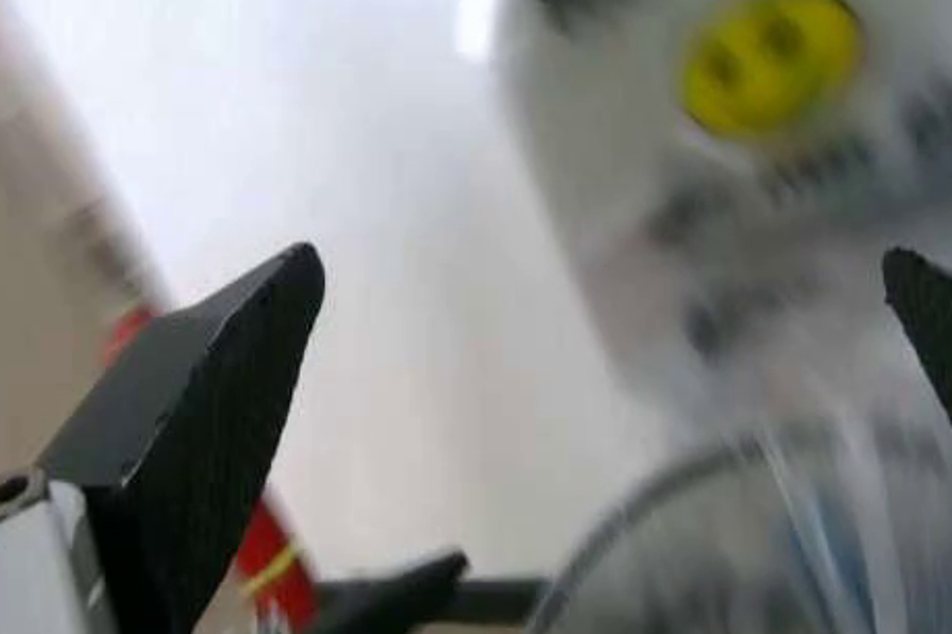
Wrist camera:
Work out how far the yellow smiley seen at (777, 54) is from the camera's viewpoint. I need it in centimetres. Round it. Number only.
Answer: 36
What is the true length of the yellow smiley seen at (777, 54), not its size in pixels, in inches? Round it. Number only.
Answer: 4
